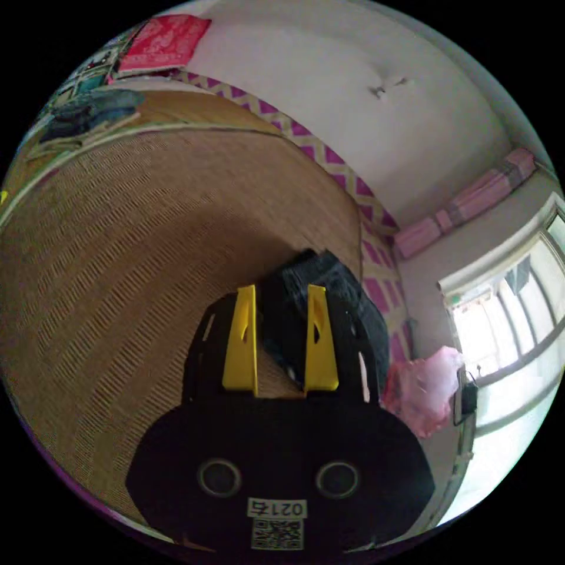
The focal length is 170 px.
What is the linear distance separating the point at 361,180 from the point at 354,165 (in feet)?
0.630

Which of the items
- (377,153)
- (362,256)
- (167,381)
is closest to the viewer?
(167,381)

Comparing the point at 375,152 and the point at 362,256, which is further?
the point at 375,152

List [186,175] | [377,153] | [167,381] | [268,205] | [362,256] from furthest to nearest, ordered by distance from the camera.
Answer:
[377,153]
[362,256]
[268,205]
[186,175]
[167,381]

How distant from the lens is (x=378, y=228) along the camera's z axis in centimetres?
183.5

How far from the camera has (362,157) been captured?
1397 mm

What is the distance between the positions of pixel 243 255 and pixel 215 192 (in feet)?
0.775

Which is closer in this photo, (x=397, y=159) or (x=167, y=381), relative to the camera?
(x=167, y=381)

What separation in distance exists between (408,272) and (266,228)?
68.01 inches

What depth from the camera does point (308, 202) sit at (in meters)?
0.804

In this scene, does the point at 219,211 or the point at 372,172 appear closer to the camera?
the point at 219,211

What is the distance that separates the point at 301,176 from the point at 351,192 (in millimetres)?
1073

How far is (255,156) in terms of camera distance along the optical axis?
0.702 m

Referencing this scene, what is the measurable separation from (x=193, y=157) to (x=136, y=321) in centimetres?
57.0

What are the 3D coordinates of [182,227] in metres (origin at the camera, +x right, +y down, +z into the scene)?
(-0.229, -0.135, 0.322)

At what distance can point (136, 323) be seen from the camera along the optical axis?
0.201 metres

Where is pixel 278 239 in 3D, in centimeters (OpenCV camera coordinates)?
(-1.9, -14.9, 51.0)

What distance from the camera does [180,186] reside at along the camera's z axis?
35.8cm

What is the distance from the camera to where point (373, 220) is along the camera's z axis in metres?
1.801

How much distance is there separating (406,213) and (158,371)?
7.979ft

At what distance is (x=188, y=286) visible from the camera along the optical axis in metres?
0.283

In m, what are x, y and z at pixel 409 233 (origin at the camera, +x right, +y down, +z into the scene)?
(1.378, -0.589, 1.460)

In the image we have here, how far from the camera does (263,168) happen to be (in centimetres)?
68.6
